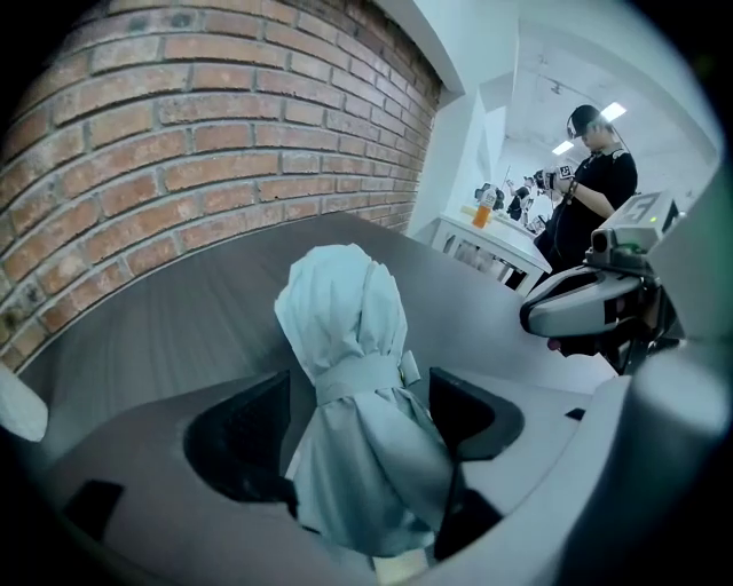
the spot at <236, 221> depth beyond the umbrella located at <355, 342> (inches): 8.3
closest to lens, the spot at <219, 231> or the spot at <517, 351>: spot at <517, 351>
deeper of the spot at <377, 252> and the spot at <284, 259>: spot at <377, 252>
